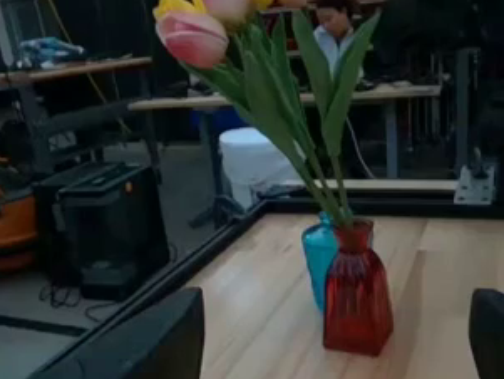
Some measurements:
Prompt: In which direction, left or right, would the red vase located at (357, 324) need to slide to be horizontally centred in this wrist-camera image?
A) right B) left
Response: B) left

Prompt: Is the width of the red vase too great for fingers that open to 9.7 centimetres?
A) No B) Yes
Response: A) No

